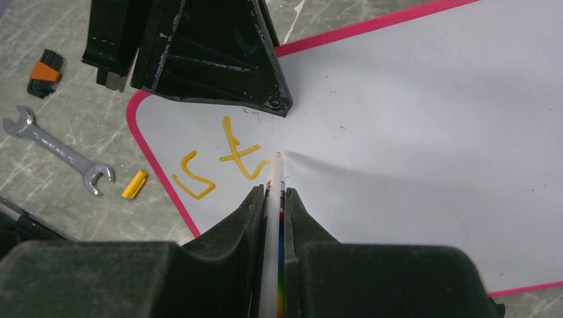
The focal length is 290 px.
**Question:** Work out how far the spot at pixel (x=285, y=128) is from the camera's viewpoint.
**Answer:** 0.188 m

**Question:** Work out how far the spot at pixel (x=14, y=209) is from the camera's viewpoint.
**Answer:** 0.417 m

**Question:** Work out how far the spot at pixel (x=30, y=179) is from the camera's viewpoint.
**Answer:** 0.426 m

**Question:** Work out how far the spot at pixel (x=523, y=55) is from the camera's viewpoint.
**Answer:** 0.165 m

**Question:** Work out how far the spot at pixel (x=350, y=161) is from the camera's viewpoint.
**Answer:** 0.198 m

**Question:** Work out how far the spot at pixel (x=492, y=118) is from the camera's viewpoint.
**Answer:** 0.182 m

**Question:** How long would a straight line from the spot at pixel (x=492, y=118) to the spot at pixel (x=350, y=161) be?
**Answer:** 0.093 m

